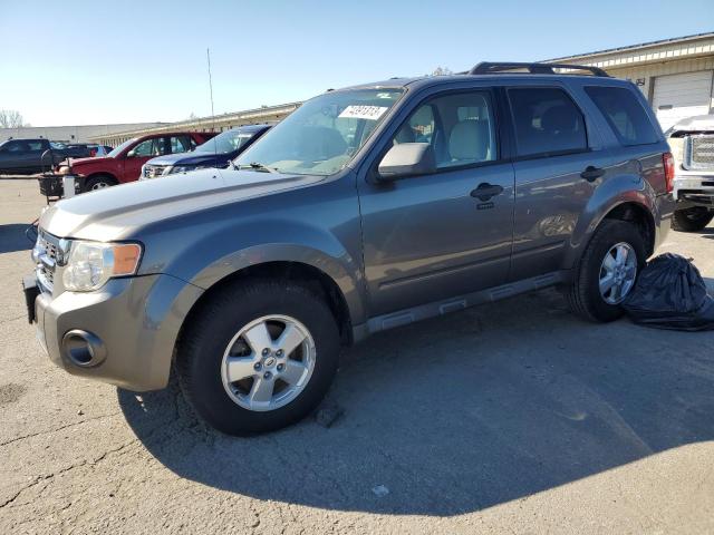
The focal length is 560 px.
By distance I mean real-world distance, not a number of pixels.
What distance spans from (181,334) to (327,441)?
0.94 m

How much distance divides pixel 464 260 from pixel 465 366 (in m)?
0.75

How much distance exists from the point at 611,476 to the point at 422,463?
882 mm

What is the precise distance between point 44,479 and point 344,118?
2662mm

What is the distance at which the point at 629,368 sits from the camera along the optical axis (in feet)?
12.4

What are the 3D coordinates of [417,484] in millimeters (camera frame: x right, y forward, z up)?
(280, 2592, -1000)

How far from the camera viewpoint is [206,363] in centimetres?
276

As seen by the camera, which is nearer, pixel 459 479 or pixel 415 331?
pixel 459 479

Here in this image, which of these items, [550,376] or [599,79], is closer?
[550,376]

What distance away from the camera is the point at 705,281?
566 cm

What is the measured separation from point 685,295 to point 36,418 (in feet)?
15.4

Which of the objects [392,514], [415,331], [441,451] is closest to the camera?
[392,514]

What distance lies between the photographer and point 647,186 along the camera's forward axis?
4.62 m

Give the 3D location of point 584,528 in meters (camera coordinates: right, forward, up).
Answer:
(0.93, 2.29, -1.07)

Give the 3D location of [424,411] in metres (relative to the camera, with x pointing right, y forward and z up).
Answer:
(0.39, 3.25, -0.83)

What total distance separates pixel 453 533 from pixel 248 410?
1.20 m

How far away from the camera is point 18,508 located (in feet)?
8.04

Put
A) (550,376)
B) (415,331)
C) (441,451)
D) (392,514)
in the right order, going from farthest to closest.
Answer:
(415,331) > (550,376) > (441,451) > (392,514)

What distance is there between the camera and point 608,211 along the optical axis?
4352mm

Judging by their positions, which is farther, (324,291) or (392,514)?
(324,291)

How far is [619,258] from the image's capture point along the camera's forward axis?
15.1 ft

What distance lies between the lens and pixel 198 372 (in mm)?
2758

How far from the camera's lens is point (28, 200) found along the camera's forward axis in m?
16.5
